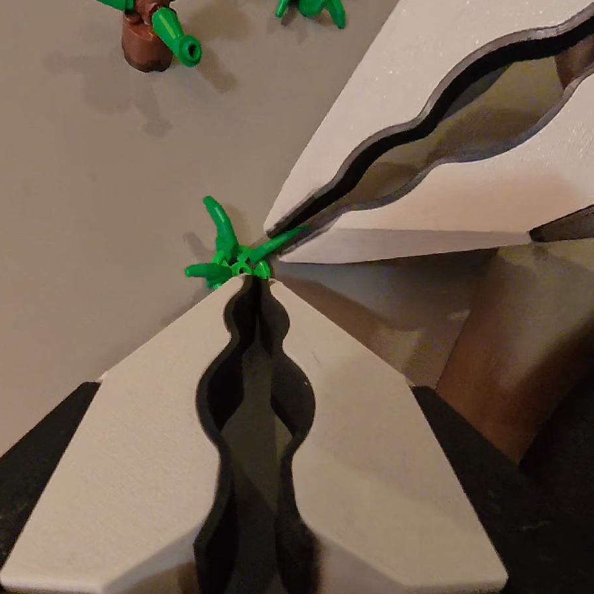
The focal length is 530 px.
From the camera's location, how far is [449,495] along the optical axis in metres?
0.075

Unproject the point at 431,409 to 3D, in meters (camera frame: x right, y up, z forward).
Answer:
(0.023, -0.020, 0.092)

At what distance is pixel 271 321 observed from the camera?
0.125 meters

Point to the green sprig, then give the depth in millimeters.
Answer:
(226,251), 151 millimeters

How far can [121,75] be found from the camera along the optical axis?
16.7cm

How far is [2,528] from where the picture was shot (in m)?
0.066

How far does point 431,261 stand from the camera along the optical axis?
0.602 ft

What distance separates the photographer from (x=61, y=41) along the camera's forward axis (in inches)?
6.48

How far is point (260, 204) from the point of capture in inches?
6.63

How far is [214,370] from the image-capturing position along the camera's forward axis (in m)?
0.098
